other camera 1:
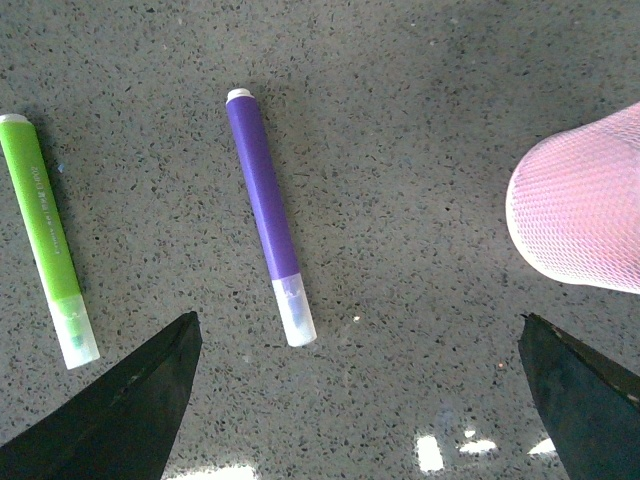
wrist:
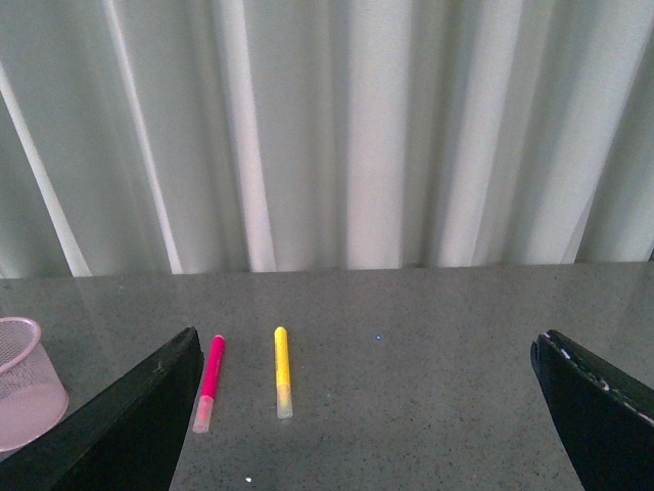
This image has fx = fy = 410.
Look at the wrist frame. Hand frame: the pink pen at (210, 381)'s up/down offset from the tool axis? 11.0 in down
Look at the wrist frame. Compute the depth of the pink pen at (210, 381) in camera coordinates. ~17.7 in
